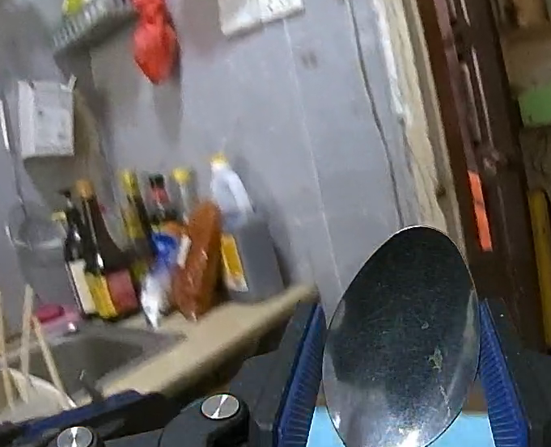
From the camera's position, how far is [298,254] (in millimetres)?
883

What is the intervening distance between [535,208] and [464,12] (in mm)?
704

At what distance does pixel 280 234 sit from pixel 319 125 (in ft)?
0.693

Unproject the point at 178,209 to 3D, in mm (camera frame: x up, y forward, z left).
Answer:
(26, 1012, 201)

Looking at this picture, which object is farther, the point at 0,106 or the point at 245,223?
the point at 0,106

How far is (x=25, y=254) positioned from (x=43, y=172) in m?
0.181

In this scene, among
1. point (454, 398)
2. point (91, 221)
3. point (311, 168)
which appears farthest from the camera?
point (91, 221)

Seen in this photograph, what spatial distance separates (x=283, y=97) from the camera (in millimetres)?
824

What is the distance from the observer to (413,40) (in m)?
0.697

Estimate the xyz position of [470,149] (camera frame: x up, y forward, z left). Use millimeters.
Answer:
(228, 1435, -596)

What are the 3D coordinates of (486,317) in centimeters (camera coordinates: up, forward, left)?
(-2.3, 10.7, -4.8)

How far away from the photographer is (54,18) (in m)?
1.048

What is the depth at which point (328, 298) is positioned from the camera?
2.857 ft

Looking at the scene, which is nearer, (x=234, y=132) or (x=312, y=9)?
(x=312, y=9)

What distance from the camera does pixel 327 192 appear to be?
2.687 ft

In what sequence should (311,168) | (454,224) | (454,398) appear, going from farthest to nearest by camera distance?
(311,168) → (454,224) → (454,398)

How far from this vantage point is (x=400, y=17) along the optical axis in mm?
688

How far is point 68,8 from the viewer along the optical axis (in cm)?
96.6

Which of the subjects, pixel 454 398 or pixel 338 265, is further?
pixel 338 265

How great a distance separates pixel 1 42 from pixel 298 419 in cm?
113.8

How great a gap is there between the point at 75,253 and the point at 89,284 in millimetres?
83

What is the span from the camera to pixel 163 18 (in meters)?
0.910

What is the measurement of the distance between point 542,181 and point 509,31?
0.610 m
